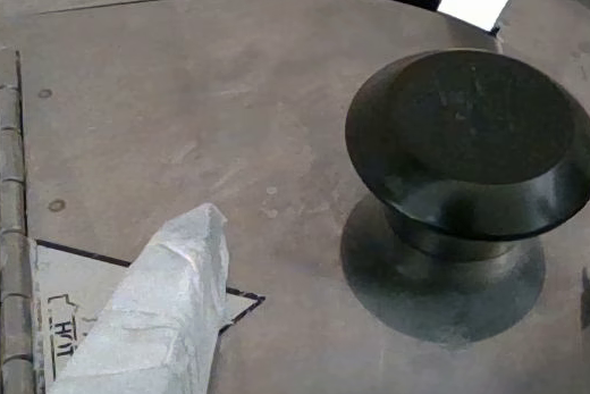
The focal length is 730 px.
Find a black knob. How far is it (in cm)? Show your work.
Location: (472, 140)
Opposite edges: (359, 176), (587, 115)
Apparent size = √((587 - 359)² + (176 - 115)²) = 236 px
Physical size ≈ 4.0 cm
Distance = focal length · physical size / apparent size = 730 · 4.0 / 236 = 12.4 cm
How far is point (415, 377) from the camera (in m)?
0.122
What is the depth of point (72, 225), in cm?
13.6
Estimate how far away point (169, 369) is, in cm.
8.6
